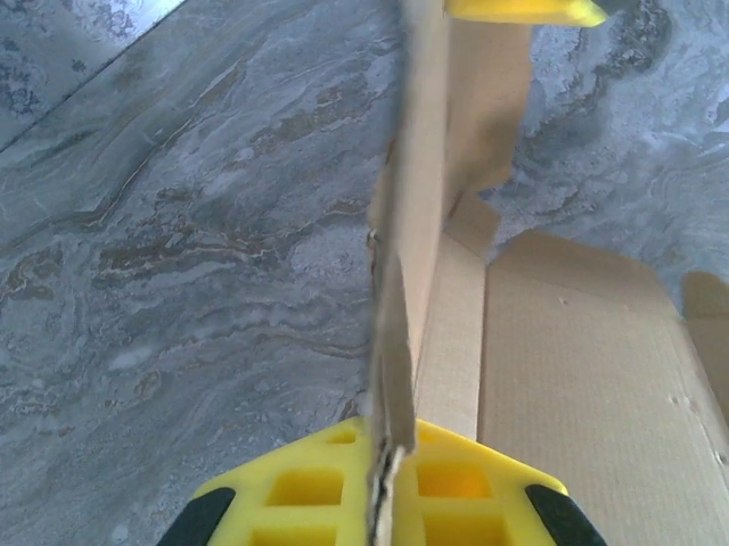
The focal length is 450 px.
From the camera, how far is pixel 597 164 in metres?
0.350

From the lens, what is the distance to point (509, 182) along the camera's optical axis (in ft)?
1.154

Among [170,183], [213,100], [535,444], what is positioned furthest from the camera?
[213,100]

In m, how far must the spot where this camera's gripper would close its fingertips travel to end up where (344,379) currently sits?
0.219

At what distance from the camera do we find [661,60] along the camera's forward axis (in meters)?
0.381

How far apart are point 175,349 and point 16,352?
12.8 centimetres

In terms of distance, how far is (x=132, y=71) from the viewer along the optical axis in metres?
0.434

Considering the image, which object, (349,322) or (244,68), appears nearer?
(349,322)

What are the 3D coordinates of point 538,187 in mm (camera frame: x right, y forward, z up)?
(131, 348, 68)

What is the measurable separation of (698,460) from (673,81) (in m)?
0.301

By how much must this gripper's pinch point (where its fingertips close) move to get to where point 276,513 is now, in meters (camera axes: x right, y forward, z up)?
(-0.013, -0.035, 0.004)

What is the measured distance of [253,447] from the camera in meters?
0.297

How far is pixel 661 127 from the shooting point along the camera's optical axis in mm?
357

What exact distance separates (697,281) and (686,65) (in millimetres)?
199

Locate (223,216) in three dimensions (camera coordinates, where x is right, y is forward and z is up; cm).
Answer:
(-11.9, 36.4, 4.7)

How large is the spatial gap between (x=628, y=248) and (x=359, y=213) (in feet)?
0.660

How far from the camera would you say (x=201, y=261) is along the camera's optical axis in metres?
0.351

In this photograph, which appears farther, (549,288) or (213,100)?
(213,100)

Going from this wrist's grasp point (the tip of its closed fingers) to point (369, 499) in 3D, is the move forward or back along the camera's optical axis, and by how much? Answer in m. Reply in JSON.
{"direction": "back", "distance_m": 0.032}

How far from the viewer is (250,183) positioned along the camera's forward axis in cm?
37.3

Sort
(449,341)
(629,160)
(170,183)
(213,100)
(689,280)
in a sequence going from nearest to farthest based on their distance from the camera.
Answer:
(449,341) < (689,280) < (629,160) < (170,183) < (213,100)

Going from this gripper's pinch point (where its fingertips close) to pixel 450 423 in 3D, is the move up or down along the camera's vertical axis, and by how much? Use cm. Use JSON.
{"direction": "down", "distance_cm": 5.3}

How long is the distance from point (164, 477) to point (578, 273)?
31.8 cm

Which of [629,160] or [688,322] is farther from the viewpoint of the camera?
[629,160]

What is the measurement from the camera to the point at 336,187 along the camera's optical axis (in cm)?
36.5

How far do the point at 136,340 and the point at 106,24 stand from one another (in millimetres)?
311

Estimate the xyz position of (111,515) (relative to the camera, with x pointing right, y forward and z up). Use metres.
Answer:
(-0.170, 0.289, -0.159)
